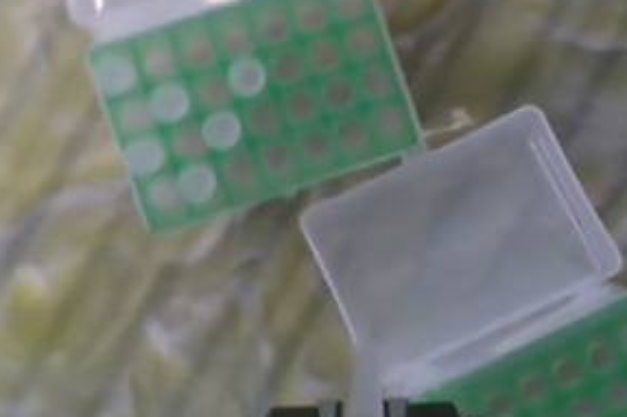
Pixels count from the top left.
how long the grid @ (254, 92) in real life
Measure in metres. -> 0.121 metres end to end.
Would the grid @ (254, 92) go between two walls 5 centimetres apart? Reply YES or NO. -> NO
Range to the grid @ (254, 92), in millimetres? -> I'd estimate 408 millimetres.
